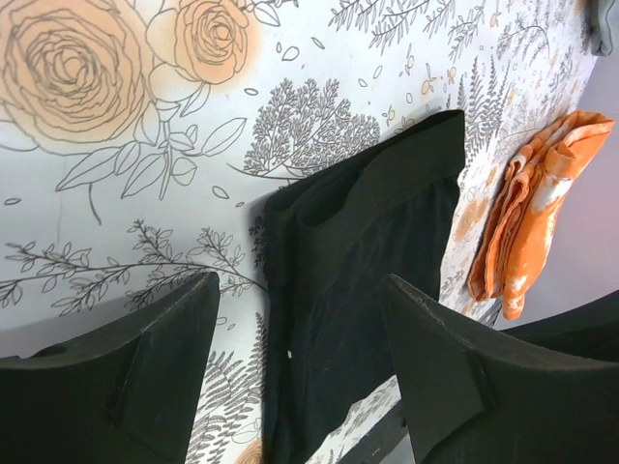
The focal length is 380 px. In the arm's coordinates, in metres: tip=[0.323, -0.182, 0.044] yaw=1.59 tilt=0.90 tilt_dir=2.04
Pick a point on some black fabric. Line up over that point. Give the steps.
Black fabric: pixel (368, 217)
Spot straight below the gripper: (270, 266)
Error right in the image ≈ 0.067 m
Error up in the image ≈ -0.001 m
Image right, in the arm's axes = (cos(yaw), sin(yaw)) = (cos(1.59), sin(1.59)) = (-0.019, 1.000)
Image up, in the arm's axes = (-sin(yaw), cos(yaw)) = (-1.000, -0.019)
Move = error right × image right + error up × image up = 0.067 × (-0.019, 1.000) + (-0.001) × (-1.000, -0.019) = (0.000, 0.067) m
Target = tip + move = (0.323, -0.182) + (0.000, 0.067) = (0.323, -0.115) m
Length of the move = √(0.000² + 0.067²) = 0.067 m
Lined up already (within 0.02 m)? 0.067 ≥ 0.02, so no
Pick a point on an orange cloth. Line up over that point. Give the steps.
Orange cloth: pixel (540, 174)
Spot straight below the gripper: (270, 266)
Error right in the image ≈ 0.374 m
Error up in the image ≈ -0.057 m (as if seen from straight overhead; perspective puts the point's pixel above the landing spot)
Image right, in the arm's axes = (cos(yaw), sin(yaw)) = (cos(1.59), sin(1.59)) = (-0.019, 1.000)
Image up, in the arm's axes = (-sin(yaw), cos(yaw)) = (-1.000, -0.019)
Move = error right × image right + error up × image up = 0.374 × (-0.019, 1.000) + (-0.057) × (-1.000, -0.019) = (0.050, 0.375) m
Target = tip + move = (0.323, -0.182) + (0.050, 0.375) = (0.373, 0.193) m
Length of the move = √(0.050² + 0.375²) = 0.378 m
Lined up already (within 0.02 m)? 0.378 ≥ 0.02, so no
